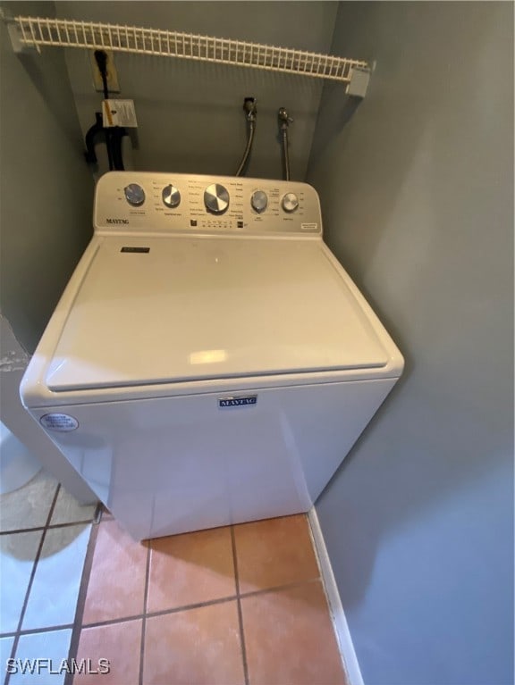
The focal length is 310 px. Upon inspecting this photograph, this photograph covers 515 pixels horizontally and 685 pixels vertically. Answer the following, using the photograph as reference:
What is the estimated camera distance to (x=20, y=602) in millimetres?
1051

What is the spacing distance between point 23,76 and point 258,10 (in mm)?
712

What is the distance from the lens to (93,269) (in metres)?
0.82

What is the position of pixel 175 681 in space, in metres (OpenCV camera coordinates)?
(-0.25, 1.05, 0.96)

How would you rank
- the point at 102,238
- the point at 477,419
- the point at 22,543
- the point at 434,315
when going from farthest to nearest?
the point at 22,543
the point at 102,238
the point at 434,315
the point at 477,419

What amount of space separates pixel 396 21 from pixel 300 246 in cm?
57

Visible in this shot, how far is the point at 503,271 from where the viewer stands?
1.60ft

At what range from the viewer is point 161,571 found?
45.3 inches

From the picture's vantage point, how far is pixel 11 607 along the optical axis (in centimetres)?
104

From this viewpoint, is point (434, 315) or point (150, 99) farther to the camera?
point (150, 99)

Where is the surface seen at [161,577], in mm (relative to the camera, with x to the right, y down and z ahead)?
(-351, 859, 1139)

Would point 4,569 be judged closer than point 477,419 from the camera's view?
No

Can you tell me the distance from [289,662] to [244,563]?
0.30 meters

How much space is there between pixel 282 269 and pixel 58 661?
1385 mm

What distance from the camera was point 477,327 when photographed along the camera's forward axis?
53 centimetres

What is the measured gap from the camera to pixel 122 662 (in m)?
0.98

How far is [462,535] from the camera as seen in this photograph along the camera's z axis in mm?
558

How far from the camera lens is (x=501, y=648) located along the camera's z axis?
0.47 metres

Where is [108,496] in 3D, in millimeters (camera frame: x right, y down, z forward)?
(-417, 431, 873)

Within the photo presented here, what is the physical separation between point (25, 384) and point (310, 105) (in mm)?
1308

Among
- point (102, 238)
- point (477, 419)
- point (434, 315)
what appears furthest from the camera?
point (102, 238)

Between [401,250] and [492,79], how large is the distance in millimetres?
317

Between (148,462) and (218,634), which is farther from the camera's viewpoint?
(218,634)
